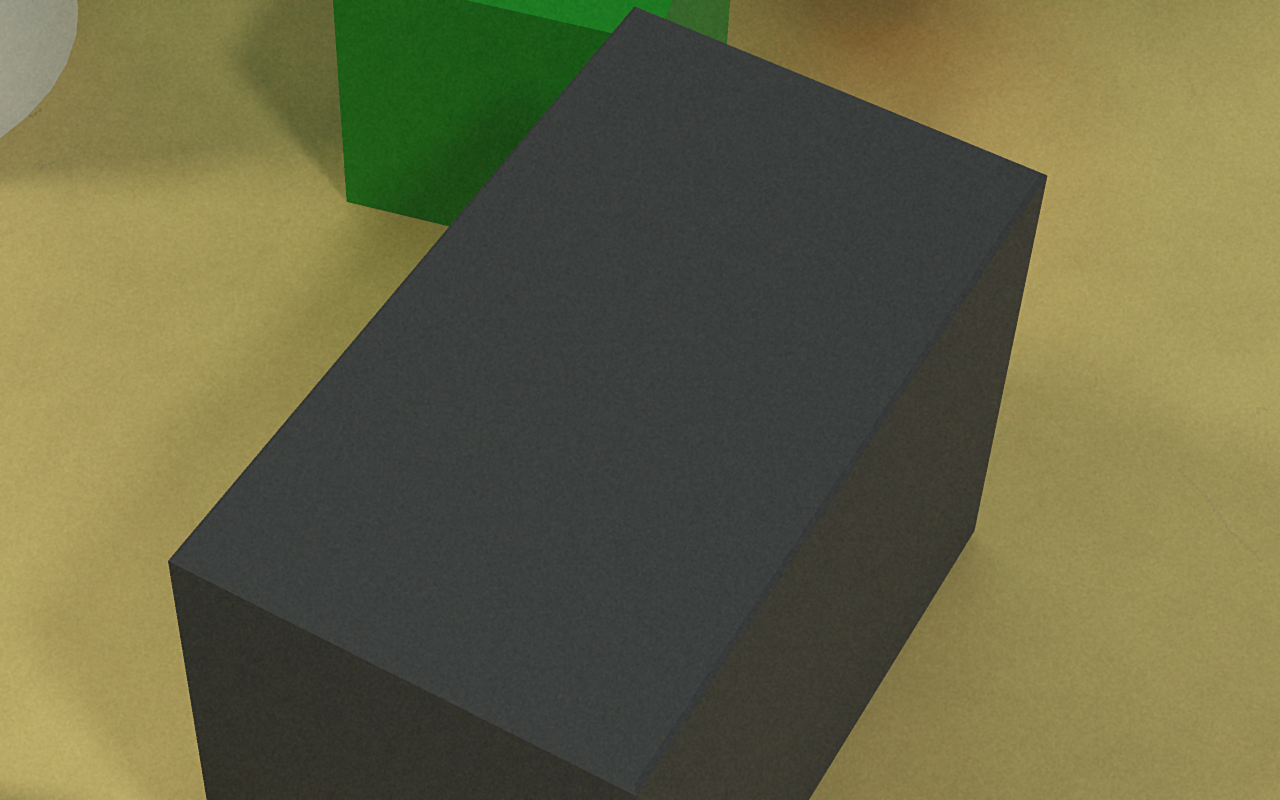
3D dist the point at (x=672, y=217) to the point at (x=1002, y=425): 11.1 cm
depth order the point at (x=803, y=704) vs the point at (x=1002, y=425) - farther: the point at (x=1002, y=425)
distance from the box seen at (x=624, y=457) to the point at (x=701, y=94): 6.8 cm
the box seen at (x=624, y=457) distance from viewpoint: 37.0 cm
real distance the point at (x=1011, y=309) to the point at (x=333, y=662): 12.4 cm
